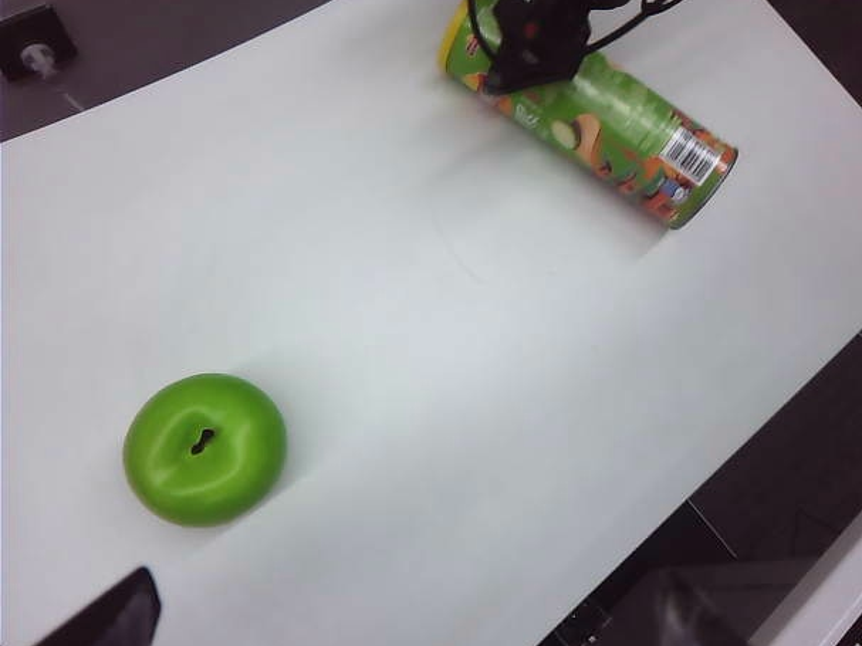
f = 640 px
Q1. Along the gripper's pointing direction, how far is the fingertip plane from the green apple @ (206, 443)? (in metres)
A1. 0.194 metres more.

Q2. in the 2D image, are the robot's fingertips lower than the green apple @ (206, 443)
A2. Yep.

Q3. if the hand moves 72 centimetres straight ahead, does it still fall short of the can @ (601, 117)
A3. nope

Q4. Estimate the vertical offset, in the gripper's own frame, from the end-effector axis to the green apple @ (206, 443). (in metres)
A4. It's 0.127 metres down.

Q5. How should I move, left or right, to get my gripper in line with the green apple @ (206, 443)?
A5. That's left.

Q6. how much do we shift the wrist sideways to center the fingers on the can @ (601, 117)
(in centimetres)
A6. It comes to 9.4 centimetres right.

